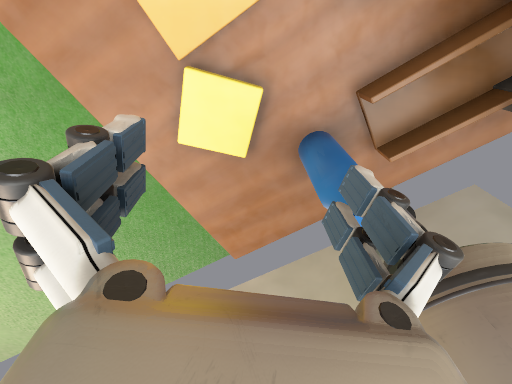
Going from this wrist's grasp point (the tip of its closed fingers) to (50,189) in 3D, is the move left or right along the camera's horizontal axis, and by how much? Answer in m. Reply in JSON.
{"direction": "left", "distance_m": 0.052}

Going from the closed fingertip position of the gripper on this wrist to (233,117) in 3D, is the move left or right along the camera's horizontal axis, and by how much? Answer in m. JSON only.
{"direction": "left", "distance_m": 0.021}

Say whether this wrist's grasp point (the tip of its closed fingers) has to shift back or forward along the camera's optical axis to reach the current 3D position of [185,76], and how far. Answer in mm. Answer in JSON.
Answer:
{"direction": "forward", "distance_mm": 111}

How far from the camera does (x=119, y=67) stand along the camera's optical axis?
0.868 feet

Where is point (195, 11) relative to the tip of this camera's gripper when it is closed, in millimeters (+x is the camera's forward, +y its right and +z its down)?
(89, -55, -172)

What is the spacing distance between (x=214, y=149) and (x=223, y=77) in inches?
3.40

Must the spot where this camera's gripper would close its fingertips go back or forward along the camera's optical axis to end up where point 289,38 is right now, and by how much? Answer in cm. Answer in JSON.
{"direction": "forward", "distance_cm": 10.9}

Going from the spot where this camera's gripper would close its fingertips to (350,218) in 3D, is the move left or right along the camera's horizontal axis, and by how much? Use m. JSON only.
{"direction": "right", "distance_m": 0.064}

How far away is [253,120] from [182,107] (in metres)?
0.084

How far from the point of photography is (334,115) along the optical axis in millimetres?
306

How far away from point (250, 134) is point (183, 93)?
0.090 meters

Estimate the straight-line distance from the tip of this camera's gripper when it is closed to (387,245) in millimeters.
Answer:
84

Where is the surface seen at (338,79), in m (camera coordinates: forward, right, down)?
(0.282, 0.098, -0.134)

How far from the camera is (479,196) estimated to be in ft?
4.191

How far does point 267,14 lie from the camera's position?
245 millimetres

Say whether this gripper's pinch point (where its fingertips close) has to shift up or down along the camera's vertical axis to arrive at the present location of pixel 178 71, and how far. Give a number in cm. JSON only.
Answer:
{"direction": "up", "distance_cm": 12.8}

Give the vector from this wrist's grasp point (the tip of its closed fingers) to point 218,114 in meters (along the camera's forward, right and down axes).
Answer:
(0.135, -0.039, -0.084)

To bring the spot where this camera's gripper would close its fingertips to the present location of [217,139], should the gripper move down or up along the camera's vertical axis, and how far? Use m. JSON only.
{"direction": "up", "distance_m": 0.057}

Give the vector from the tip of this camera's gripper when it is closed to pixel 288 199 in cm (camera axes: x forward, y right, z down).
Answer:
(22.6, 5.7, 2.1)

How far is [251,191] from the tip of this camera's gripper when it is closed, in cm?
21.5
